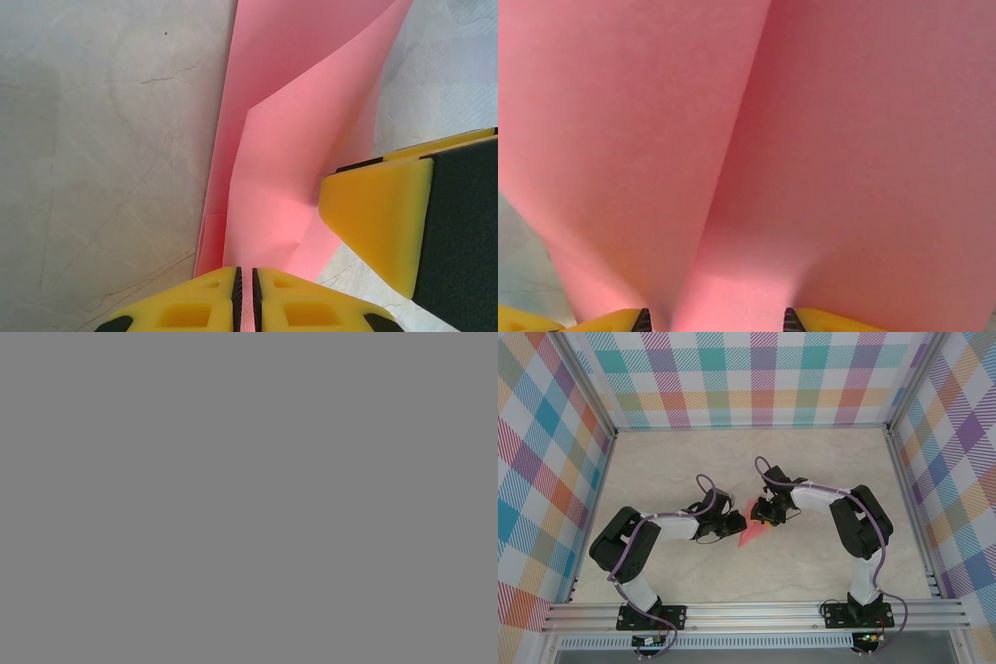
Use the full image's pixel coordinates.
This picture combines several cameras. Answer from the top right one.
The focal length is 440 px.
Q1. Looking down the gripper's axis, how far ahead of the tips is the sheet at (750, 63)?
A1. Roughly 7 mm ahead of the tips.

